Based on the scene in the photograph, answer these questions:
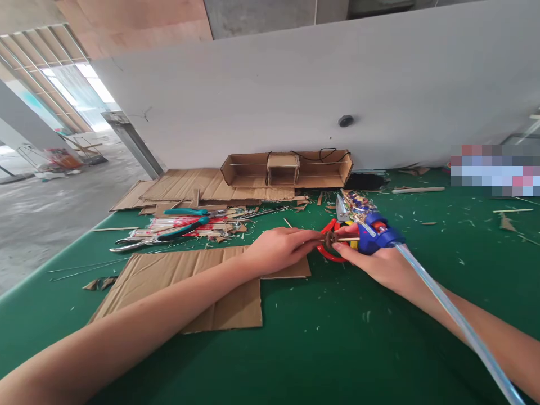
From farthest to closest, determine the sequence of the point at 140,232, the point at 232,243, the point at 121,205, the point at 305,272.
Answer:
the point at 121,205, the point at 140,232, the point at 232,243, the point at 305,272

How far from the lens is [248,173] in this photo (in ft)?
1.720

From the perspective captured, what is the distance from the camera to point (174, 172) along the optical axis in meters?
0.589

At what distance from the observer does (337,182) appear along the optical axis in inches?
18.19

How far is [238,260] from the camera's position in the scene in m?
0.259

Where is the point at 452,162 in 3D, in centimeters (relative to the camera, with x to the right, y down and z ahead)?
(51.4, -14.9, 51.3)

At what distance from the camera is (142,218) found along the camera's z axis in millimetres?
448

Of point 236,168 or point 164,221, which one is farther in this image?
point 236,168

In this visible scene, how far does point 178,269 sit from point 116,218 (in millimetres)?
315

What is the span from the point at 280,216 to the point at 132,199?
16.69 inches

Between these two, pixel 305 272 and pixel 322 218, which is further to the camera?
pixel 322 218

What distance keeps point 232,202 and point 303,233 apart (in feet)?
0.834

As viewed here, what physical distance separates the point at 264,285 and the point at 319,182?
338mm

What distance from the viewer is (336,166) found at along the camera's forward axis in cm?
49.3

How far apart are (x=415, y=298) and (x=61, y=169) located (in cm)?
446.1

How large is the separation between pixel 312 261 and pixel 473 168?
21.40 inches

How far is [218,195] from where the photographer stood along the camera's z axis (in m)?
0.465

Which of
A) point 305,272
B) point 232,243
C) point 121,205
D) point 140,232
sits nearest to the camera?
point 305,272

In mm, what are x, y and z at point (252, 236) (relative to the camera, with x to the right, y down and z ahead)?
(-37, 94, 369)

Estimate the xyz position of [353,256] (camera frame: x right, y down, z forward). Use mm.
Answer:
(111, 95, 237)

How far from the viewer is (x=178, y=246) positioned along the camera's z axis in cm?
35.6

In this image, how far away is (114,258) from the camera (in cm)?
33.9

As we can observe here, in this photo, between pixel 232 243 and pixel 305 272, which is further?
pixel 232 243
